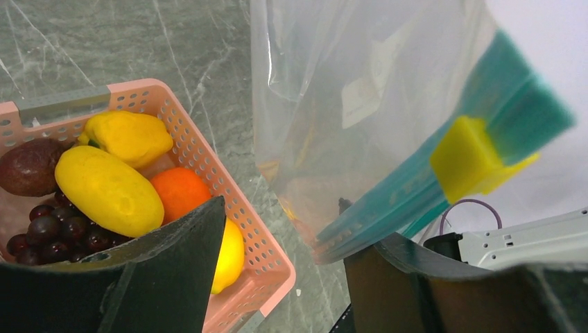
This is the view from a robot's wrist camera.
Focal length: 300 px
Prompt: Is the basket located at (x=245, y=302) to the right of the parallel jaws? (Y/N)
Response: N

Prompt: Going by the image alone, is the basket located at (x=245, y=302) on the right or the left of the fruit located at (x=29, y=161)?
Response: Right

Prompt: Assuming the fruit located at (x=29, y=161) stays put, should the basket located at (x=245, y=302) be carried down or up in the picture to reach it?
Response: Up

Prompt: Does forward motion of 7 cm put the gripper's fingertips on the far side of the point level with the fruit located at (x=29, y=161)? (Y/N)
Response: N

